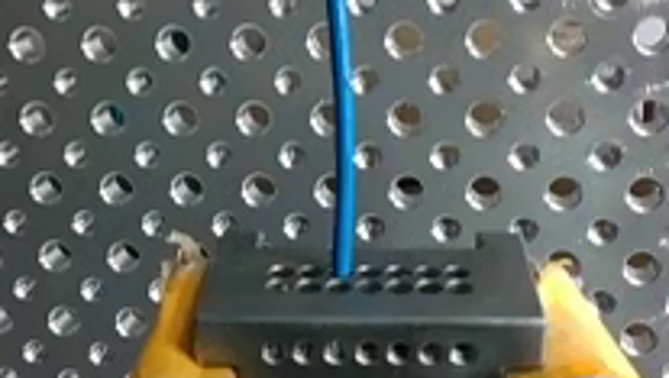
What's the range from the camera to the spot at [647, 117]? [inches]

9.5 in

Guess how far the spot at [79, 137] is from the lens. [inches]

10.4 in

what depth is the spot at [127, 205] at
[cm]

26.9 cm

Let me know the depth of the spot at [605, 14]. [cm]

23.3 cm

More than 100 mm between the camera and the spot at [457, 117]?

yes

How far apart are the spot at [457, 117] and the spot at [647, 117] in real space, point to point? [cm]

4.7 cm

